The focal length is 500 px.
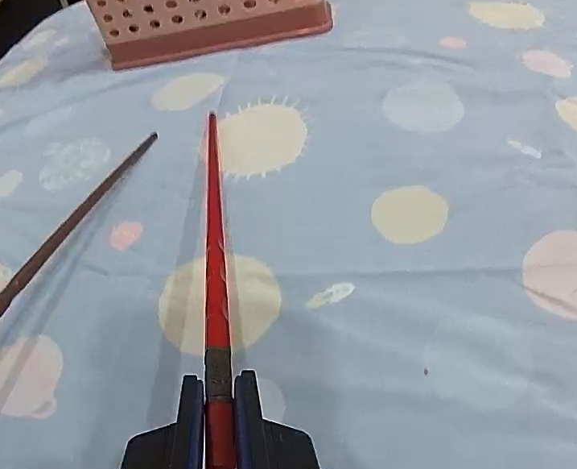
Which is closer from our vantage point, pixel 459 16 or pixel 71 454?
pixel 71 454

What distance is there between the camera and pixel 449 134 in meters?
0.254

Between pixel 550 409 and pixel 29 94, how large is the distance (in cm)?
44.8

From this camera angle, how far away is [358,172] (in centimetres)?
24.6

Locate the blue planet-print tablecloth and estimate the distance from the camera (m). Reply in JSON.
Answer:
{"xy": [500, 292], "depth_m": 0.187}

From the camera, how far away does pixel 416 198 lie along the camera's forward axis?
0.227m

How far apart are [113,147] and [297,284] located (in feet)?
0.551

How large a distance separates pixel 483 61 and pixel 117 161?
0.243 meters

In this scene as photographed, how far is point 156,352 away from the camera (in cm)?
19.6

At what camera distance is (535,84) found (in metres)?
0.274

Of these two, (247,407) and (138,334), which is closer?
(247,407)

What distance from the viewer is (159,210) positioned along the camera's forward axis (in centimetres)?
25.4

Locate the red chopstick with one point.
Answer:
[216,243]

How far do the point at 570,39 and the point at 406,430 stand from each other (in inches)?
12.28

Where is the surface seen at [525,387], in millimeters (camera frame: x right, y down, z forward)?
(87, 52, 159)

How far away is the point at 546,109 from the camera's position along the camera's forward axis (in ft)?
0.840

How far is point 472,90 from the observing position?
27.6 centimetres

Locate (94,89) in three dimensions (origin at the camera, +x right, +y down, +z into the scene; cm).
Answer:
(-15.3, -12.0, 37.0)

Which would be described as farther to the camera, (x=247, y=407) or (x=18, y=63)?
(x=18, y=63)
